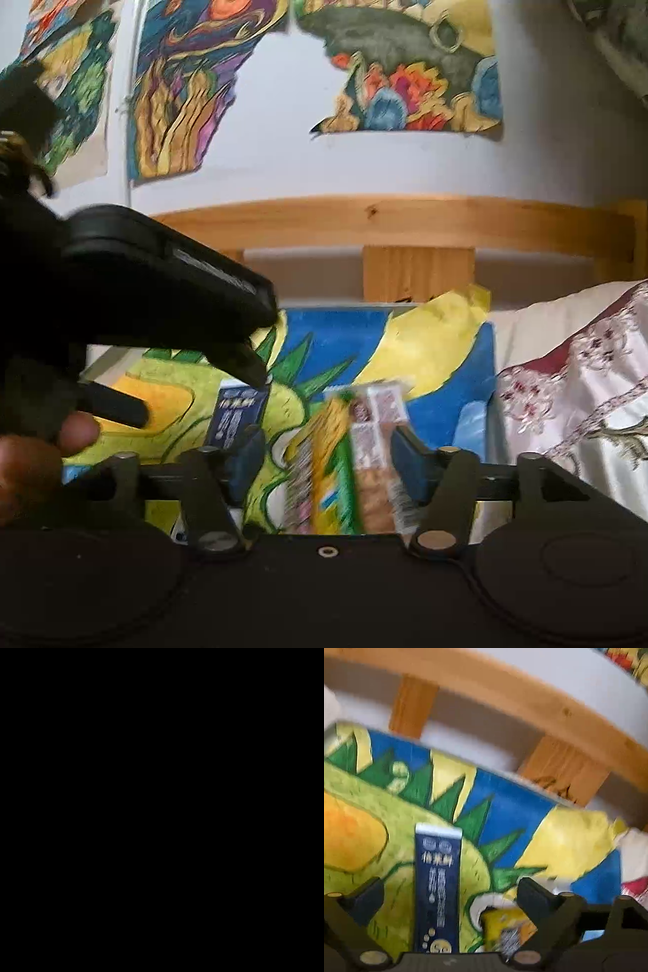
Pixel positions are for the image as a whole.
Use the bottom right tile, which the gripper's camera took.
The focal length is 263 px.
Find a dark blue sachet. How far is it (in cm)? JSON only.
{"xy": [438, 877], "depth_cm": 22.0}
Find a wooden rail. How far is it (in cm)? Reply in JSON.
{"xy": [485, 679], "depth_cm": 27.3}
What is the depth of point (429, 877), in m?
0.218
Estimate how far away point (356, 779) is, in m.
0.267
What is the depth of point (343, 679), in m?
0.296
